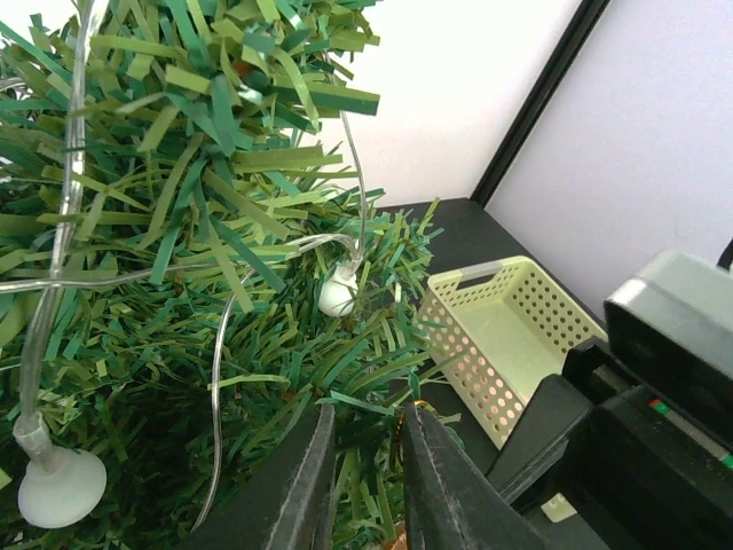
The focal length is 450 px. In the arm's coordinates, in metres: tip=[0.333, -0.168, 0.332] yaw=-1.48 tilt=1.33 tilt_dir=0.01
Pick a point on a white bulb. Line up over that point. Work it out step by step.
White bulb: pixel (338, 293)
Where the gripper would land: (348, 471)
Offset right in the picture ≈ -0.007 m
Offset up in the picture ≈ 0.059 m
Picture right, in the arm's axes = (cos(yaw), sin(yaw)) = (cos(-1.48), sin(-1.48)) = (0.091, -0.996)
Picture up, in the arm's axes = (-sin(yaw), cos(yaw)) = (0.996, 0.091)
Move = offset right × picture right + offset up × picture up = -0.007 × (0.091, -0.996) + 0.059 × (0.996, 0.091) = (0.058, 0.012) m
Goal = tip + move = (0.333, -0.168) + (0.058, 0.012) = (0.391, -0.156) m
Length of the move = √(0.058² + 0.012²) = 0.059 m
Lined up to begin with (within 0.02 m)? 0.059 ≥ 0.02, so no
